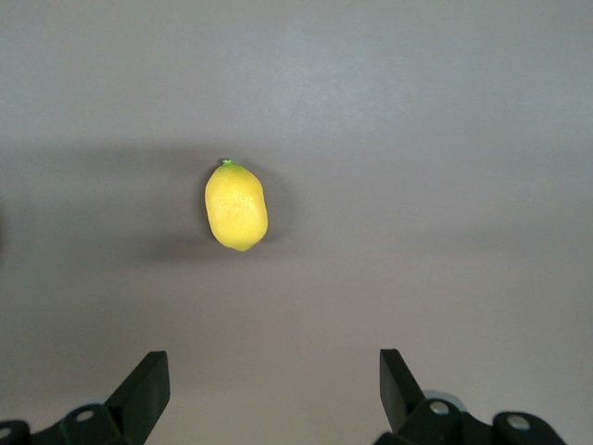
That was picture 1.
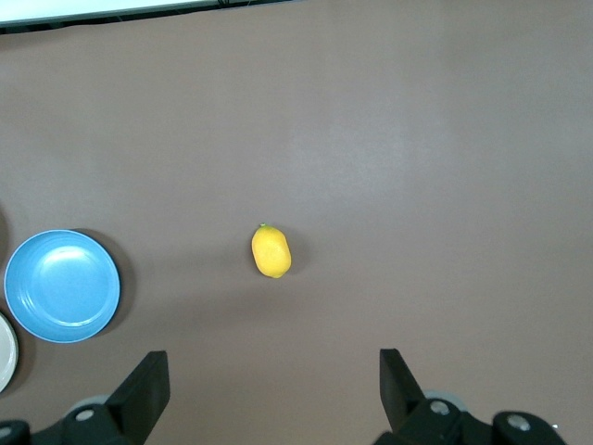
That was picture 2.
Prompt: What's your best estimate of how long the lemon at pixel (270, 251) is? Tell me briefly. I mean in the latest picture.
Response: From one end to the other, the lemon at pixel (270, 251) is roughly 3.6 inches.

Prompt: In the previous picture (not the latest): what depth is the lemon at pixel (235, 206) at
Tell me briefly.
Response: The range from the camera to the lemon at pixel (235, 206) is 13.0 inches.

